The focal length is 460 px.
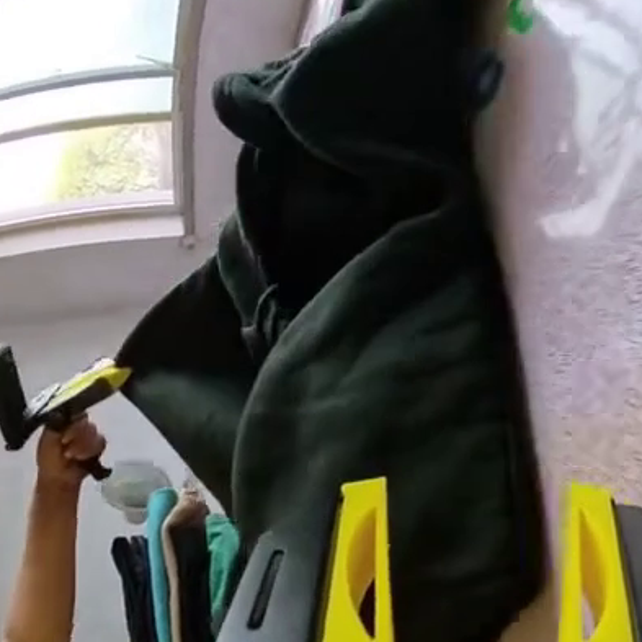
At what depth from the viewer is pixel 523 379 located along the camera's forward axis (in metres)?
0.23

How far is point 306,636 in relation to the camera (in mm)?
66

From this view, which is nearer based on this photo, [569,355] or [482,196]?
[569,355]

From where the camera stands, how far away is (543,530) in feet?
0.61

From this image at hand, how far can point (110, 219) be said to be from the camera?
8.814 ft

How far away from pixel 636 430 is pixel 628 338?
38 millimetres

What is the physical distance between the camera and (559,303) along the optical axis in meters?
0.20

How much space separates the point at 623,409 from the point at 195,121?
2364 mm

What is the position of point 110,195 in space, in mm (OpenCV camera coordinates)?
(-1223, -772, 2630)

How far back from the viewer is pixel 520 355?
0.23m

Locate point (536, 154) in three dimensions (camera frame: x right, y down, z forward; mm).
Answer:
(112, -102, 240)

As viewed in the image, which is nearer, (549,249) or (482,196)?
(549,249)

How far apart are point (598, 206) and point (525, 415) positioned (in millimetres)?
113

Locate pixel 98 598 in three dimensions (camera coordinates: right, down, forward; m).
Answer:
(-1.306, 1.316, 2.078)

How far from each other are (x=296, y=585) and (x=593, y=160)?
0.704ft

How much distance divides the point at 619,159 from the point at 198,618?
100.3 cm

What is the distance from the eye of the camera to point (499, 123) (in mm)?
287

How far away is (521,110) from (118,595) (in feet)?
8.80

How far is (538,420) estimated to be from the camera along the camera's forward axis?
8.19 inches

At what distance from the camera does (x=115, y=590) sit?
83.15 inches
